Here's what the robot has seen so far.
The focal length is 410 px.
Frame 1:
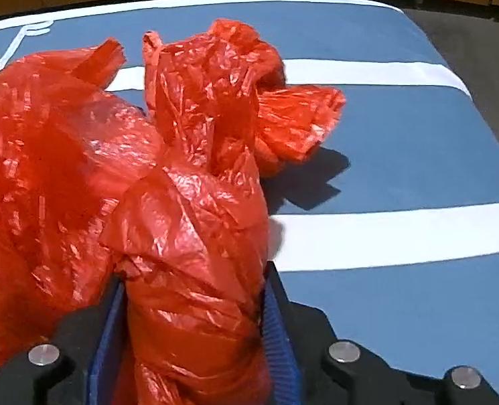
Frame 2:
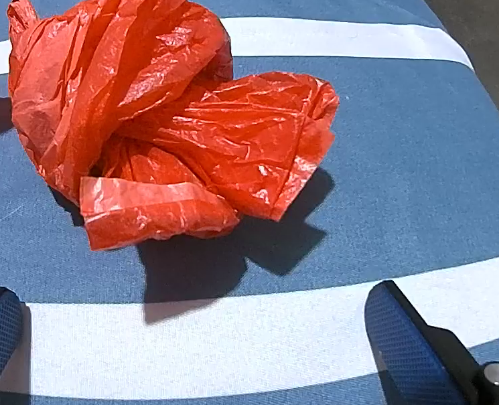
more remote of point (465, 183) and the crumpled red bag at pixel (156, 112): point (465, 183)
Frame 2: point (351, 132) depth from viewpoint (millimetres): 154
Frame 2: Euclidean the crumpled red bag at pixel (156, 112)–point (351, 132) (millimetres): 85
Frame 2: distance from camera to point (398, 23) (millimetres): 201
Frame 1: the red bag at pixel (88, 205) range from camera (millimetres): 115
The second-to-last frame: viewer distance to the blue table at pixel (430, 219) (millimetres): 186
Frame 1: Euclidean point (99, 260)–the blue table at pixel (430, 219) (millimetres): 150
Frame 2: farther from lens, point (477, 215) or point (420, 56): point (420, 56)
